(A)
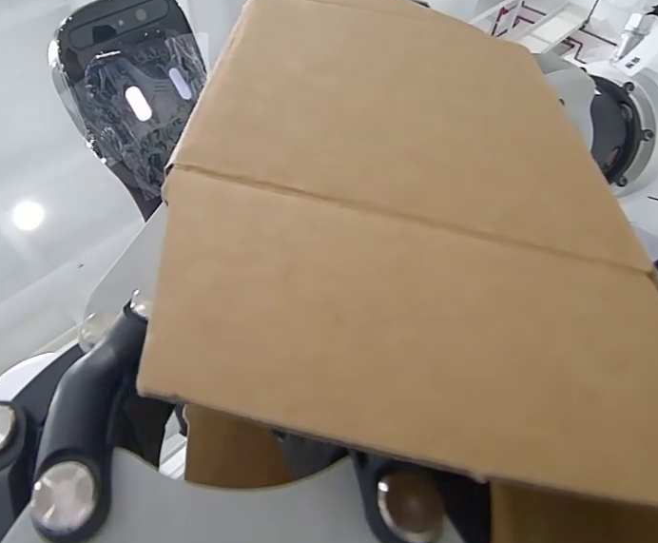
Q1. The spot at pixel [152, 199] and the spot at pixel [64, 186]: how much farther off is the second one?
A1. 418.8 cm.

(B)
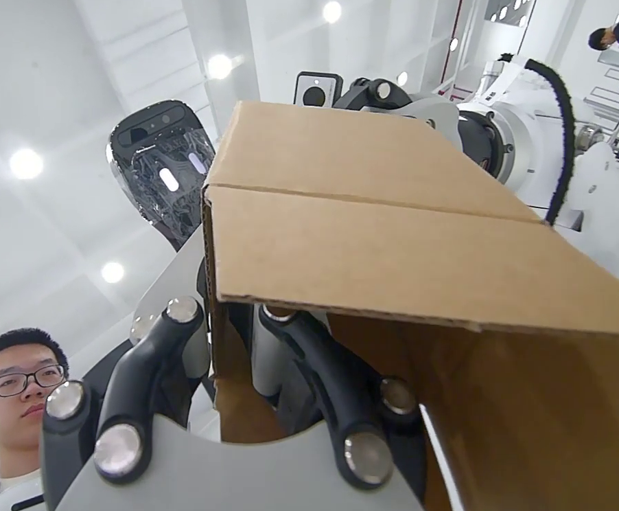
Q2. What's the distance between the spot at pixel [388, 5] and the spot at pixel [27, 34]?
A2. 560.0 cm.

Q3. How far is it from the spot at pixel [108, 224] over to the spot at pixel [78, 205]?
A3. 52.9 cm.

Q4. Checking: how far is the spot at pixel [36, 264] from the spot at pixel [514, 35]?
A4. 968.9 cm.

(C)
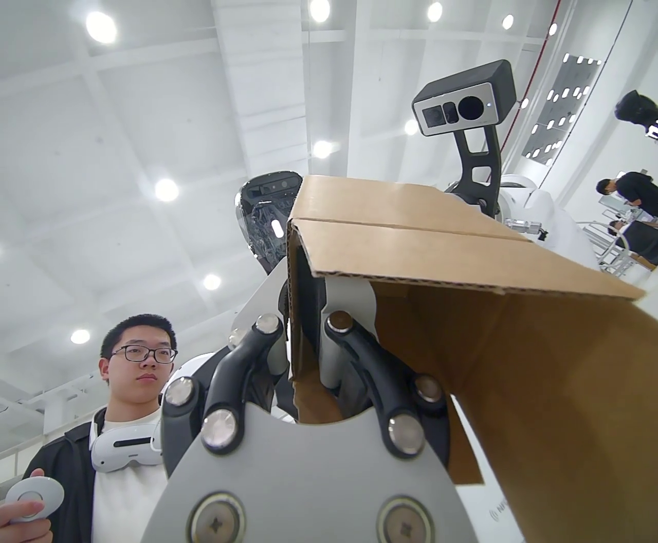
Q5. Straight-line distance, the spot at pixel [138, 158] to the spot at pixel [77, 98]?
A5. 106.6 cm.

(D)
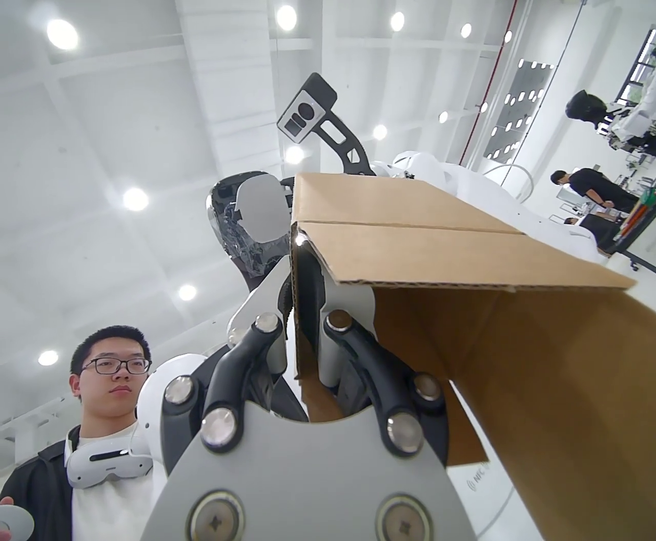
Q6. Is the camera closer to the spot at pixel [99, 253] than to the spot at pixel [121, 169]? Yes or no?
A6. No.

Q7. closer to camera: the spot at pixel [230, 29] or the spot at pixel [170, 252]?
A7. The spot at pixel [230, 29].

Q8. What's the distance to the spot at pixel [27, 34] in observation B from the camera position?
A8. 290.6 cm.

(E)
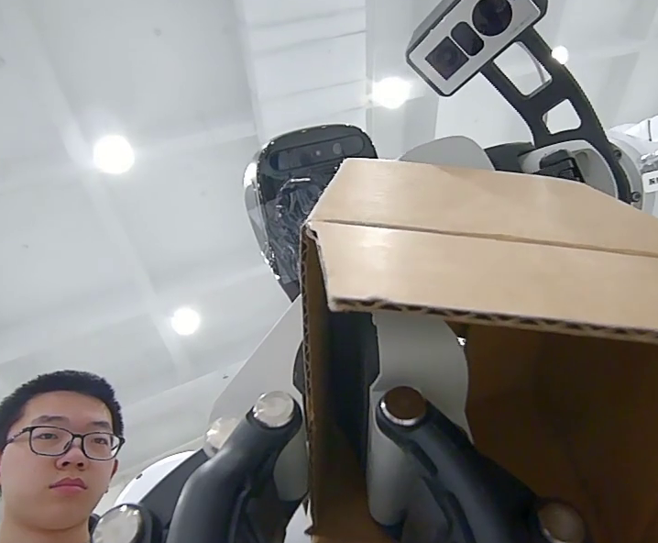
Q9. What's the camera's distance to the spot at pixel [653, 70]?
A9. 576.4 cm.

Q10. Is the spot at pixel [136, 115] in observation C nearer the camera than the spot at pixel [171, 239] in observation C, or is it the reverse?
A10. The spot at pixel [136, 115] in observation C.

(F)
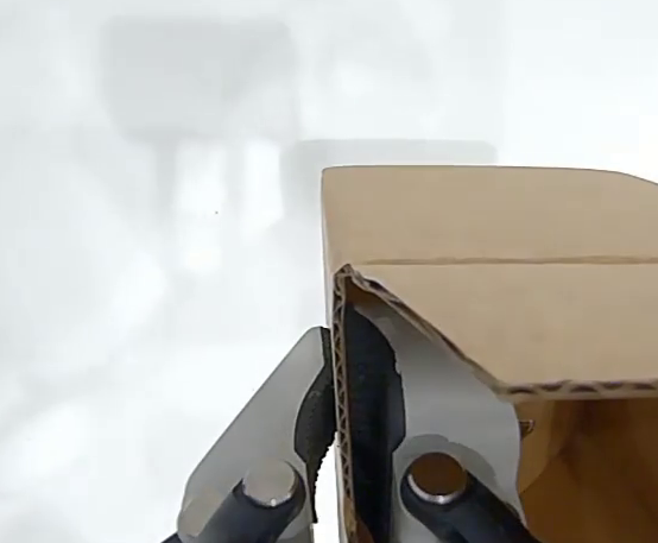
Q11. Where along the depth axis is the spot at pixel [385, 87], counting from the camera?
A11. 24.1 cm.

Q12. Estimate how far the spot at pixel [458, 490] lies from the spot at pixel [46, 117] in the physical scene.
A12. 22.1 cm.

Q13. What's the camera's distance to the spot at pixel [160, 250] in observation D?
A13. 474.3 cm.

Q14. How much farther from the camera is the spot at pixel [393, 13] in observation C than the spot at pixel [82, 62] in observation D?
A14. 77.0 cm.

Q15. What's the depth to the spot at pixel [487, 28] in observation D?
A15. 489.2 cm.

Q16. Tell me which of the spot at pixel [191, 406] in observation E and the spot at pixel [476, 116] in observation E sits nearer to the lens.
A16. The spot at pixel [476, 116] in observation E.

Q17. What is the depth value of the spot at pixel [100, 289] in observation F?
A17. 24.9 cm.

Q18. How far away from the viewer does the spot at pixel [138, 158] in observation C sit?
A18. 392.1 cm.

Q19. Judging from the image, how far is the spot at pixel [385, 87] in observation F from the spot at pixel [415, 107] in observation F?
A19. 1.4 cm.

